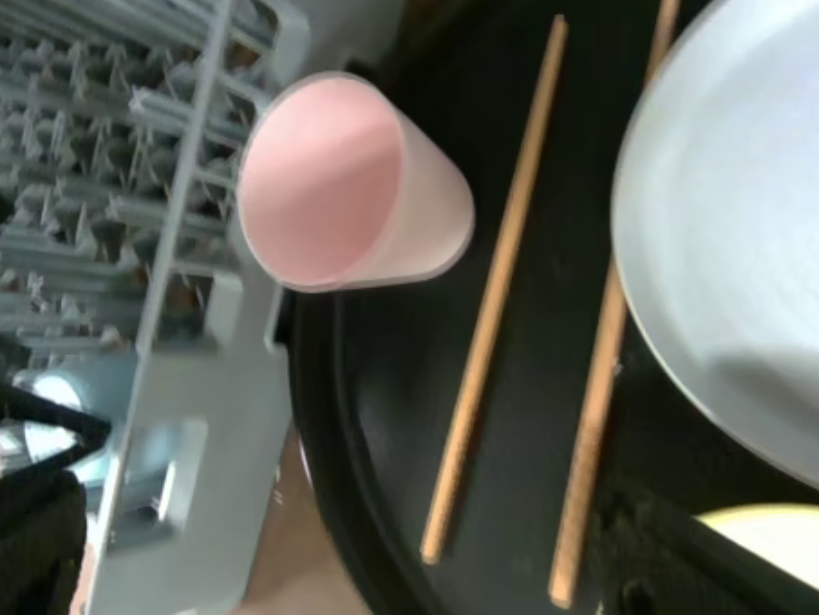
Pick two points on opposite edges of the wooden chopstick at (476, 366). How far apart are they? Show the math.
Physical span: about 24.5 cm
Endpoints: (428, 563), (563, 19)
Span in the image = sqrt((563 - 428)^2 + (563 - 19)^2) = 561 px
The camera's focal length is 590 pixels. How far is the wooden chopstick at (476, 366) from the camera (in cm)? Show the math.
Distance from the camera = focal length * physical span / span in the image = 590 * 24.5 / 561 = 25.8 cm
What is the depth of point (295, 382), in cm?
29.8
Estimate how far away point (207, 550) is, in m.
0.30
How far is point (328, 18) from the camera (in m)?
0.26
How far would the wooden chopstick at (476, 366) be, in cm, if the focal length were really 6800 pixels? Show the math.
Distance from the camera = focal length * physical span / span in the image = 6800 * 24.5 / 561 = 297.0 cm
